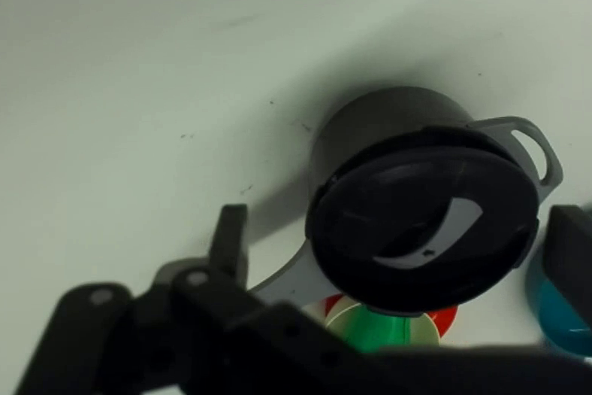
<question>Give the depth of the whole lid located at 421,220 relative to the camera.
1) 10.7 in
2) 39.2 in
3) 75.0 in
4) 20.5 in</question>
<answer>1</answer>
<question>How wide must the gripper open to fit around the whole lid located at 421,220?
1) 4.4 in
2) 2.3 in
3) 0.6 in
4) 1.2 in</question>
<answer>1</answer>
